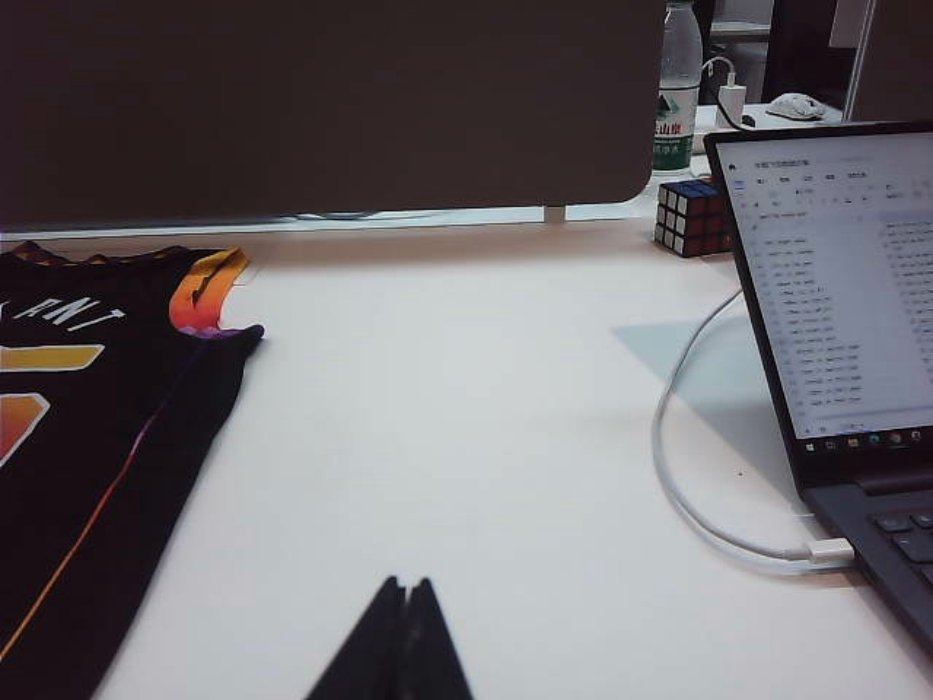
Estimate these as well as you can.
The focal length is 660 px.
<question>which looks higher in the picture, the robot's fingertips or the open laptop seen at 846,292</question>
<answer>The open laptop seen at 846,292.</answer>
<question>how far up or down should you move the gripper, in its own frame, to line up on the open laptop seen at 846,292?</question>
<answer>3.4 in down.</answer>
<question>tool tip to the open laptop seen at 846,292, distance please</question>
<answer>Around 14.1 in.</answer>
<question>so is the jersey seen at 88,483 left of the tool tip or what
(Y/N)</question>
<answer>Y.</answer>
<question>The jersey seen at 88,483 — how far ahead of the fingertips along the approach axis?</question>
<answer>Around 7.7 in.</answer>
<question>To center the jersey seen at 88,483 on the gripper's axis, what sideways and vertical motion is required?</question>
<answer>7.9 in left / 6.4 in down.</answer>
